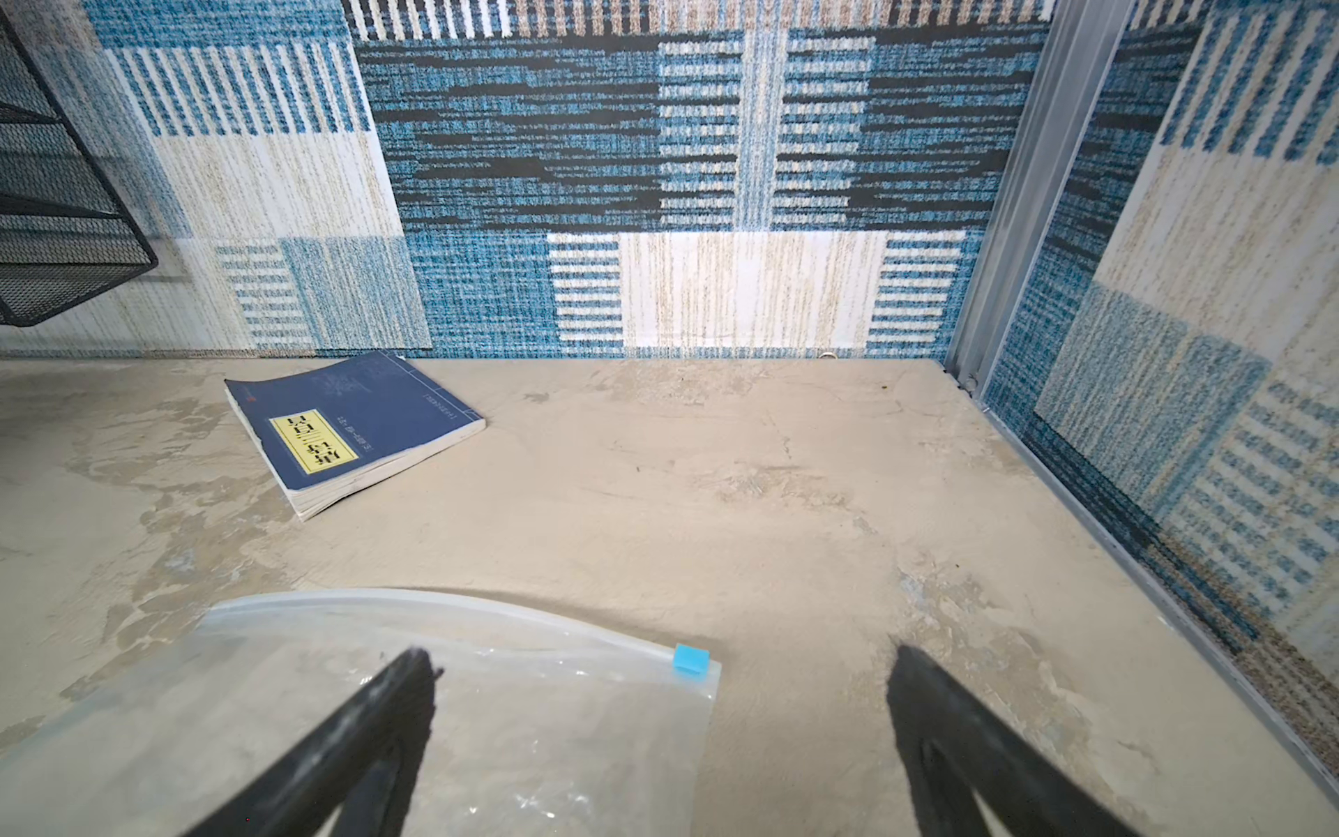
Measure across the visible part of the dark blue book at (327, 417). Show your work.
Actual size ≈ 13.2 cm
Endpoints: (261, 451), (420, 372)
Size in pixels = √((420 - 261)² + (451 - 372)²) = 178 px
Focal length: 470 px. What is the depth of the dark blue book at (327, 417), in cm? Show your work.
Depth = focal length · actual size / size in pixels = 470 · 13.2 / 178 = 34.9 cm
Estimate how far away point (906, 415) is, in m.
0.384
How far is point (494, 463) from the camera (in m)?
0.341
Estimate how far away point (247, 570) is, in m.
0.268
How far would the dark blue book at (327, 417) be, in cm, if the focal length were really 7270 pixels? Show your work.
Depth = focal length · actual size / size in pixels = 7270 · 13.2 / 178 = 539.1 cm
